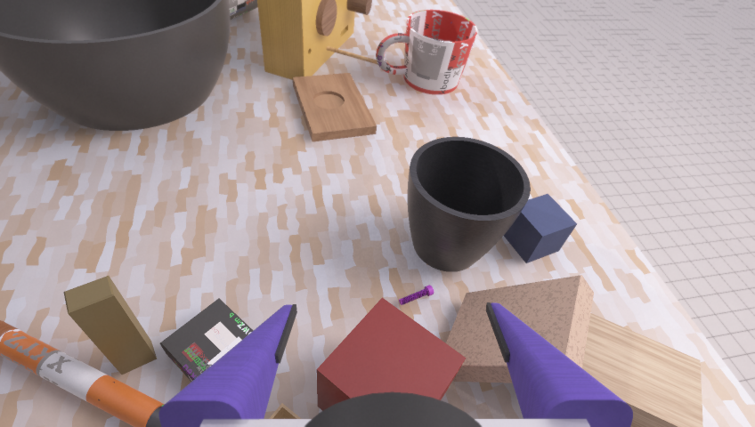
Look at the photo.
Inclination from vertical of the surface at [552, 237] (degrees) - 1 degree
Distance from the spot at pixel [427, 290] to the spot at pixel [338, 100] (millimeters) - 253mm
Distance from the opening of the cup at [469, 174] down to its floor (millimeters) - 78mm
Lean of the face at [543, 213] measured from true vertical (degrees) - 90 degrees
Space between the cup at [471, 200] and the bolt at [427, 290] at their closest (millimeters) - 18mm
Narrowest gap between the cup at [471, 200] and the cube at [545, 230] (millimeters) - 16mm
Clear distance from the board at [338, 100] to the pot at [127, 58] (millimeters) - 73mm
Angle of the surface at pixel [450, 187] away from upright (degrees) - 12 degrees
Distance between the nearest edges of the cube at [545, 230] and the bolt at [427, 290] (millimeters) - 89mm
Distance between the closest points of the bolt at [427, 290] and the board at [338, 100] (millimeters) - 190mm
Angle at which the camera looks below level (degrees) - 48 degrees
